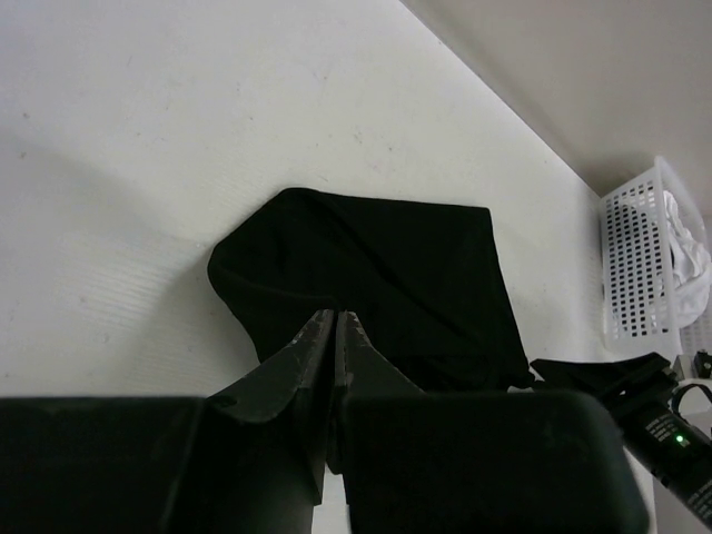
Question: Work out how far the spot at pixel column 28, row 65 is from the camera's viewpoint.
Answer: About 250 millimeters.

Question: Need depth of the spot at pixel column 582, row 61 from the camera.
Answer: Its depth is about 567 millimeters.

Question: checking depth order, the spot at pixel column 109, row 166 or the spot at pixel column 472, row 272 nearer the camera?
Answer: It's the spot at pixel column 109, row 166.

